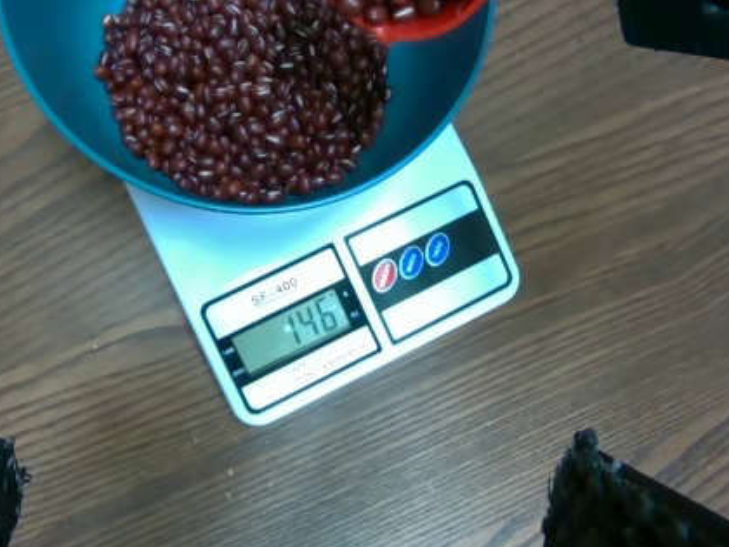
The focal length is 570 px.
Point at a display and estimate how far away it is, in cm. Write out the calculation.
Pixel: (299, 329)
Opposite edges: (239, 356), (343, 308)
Apparent size = √((343 − 239)² + (356 − 308)²) = 115 px
True size ≈ 5.3 cm
Distance = focal length × true size ÷ apparent size = 570 × 5.3 ÷ 115 = 26.3 cm
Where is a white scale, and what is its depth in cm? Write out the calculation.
Pixel: (318, 289)
Opposite edges: (186, 311), (476, 177)
Apparent size = √((476 − 186)² + (311 − 177)²) = 319 px
True size ≈ 15.0 cm
Distance = focal length × true size ÷ apparent size = 570 × 15.0 ÷ 319 = 26.8 cm
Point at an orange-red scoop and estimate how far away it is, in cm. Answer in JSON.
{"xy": [422, 30], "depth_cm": 15.2}
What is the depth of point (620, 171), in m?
0.300
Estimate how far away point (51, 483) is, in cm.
26.0
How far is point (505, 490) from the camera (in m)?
0.278
